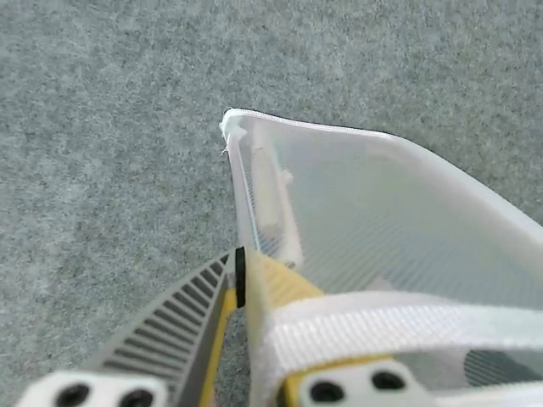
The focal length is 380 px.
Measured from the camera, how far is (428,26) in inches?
11.82

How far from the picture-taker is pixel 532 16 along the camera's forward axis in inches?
12.78

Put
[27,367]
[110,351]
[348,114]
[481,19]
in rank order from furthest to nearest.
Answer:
[481,19] > [348,114] > [27,367] > [110,351]

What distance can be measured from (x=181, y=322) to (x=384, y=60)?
263mm

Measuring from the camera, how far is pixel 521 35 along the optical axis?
321mm

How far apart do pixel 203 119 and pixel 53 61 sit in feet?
0.315

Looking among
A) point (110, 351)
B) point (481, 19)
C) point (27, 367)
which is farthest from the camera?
point (481, 19)

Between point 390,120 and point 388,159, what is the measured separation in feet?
0.118

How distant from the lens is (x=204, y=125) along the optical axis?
0.848 ft

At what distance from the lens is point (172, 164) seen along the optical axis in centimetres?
25.3

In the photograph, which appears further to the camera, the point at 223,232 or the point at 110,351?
the point at 223,232

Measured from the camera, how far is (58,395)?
66 mm

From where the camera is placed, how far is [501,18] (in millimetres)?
317

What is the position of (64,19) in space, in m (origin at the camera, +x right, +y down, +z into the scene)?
(-0.122, -0.111, 0.240)

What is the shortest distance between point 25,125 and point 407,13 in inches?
10.97

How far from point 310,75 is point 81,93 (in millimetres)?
152

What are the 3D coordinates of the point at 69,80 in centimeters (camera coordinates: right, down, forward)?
(-11.9, -7.3, 24.0)

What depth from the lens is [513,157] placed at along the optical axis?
317 mm

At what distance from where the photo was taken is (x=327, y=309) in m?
0.093

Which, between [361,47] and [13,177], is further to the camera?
[361,47]

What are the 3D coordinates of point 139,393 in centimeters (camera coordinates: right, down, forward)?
(-2.2, 3.5, 6.9)

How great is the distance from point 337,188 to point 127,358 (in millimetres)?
192

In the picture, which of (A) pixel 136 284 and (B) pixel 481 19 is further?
(B) pixel 481 19
